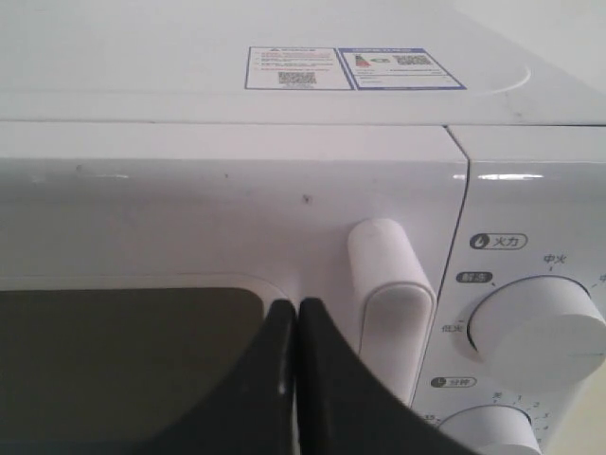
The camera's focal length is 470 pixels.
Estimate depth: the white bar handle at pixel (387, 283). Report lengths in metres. Roughly 0.127 metres from the viewpoint.
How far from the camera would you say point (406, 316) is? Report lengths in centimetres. Around 12.9 centimetres.
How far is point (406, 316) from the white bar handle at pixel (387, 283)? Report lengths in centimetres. My estimate is 1.1 centimetres.
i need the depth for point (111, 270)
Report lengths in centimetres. 15.4 centimetres.
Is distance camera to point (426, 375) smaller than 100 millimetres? no
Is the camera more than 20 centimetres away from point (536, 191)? no
